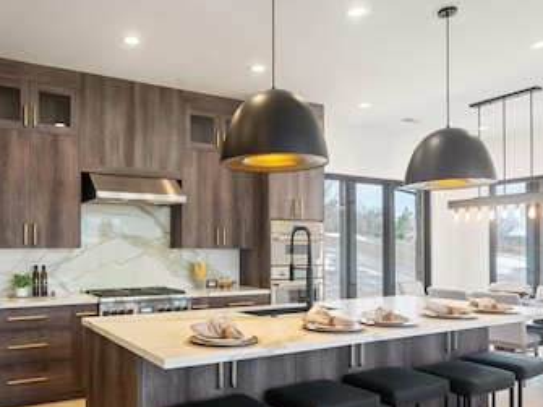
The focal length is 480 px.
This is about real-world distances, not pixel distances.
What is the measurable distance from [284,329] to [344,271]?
4.34m

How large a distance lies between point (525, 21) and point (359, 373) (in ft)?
9.36

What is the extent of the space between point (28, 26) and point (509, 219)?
692 cm

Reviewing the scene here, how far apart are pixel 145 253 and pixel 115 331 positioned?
2637 millimetres

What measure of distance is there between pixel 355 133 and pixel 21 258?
471cm

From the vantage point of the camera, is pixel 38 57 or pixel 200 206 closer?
pixel 38 57

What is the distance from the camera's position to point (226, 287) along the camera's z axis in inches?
206

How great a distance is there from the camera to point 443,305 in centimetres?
333

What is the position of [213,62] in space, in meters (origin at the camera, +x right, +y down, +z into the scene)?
(-0.55, -1.24, 4.39)

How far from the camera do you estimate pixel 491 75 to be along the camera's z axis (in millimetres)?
4970

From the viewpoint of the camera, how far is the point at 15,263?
4194mm

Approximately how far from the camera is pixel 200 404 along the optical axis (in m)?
2.14

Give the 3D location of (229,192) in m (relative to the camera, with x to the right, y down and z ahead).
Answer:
(-0.49, -0.11, 5.33)

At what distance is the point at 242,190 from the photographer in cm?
544

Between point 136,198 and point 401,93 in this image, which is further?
point 401,93

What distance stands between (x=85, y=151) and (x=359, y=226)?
161 inches

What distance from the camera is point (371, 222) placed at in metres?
7.27

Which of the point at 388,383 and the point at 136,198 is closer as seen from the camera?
the point at 388,383

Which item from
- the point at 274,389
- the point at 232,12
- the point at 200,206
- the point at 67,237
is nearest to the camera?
the point at 274,389

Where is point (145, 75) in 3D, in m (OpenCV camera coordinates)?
(-1.23, -1.21, 4.59)

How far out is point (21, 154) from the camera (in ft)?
13.3

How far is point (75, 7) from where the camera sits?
10.8 feet

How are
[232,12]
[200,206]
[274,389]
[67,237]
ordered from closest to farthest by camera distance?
[274,389], [232,12], [67,237], [200,206]
